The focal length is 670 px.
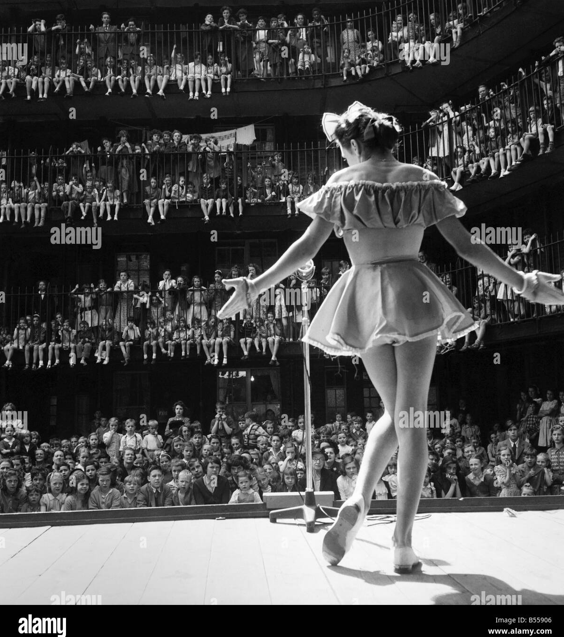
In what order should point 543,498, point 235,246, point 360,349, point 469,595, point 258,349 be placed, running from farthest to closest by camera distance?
point 235,246, point 258,349, point 543,498, point 360,349, point 469,595

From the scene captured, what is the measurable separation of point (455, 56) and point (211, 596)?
1171 cm

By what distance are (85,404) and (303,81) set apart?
770 centimetres

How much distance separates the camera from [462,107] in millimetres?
11477

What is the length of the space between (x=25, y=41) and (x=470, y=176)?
9.36m

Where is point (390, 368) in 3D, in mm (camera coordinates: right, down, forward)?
(366, 170, 2260)

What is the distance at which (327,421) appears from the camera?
1367 centimetres

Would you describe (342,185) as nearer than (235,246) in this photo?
Yes

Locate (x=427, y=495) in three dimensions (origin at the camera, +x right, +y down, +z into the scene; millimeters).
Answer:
(1365, 1669, 6307)

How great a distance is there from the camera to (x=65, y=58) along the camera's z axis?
12942 mm

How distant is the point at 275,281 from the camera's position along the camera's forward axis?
221cm

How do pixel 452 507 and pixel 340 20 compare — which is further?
pixel 340 20

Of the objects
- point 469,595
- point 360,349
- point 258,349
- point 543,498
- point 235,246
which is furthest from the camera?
point 235,246

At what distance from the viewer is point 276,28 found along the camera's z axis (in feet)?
41.0

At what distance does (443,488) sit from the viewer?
652 cm

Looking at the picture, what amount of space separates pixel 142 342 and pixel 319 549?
33.3ft

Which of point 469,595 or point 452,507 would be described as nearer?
point 469,595

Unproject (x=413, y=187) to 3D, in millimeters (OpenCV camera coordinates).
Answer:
(434, -431, 2214)

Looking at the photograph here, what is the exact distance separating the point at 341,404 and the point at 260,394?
169cm

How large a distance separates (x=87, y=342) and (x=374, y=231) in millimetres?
10380

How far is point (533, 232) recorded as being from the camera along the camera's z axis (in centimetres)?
1159

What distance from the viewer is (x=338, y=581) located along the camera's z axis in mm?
2006

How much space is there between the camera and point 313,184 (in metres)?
12.4
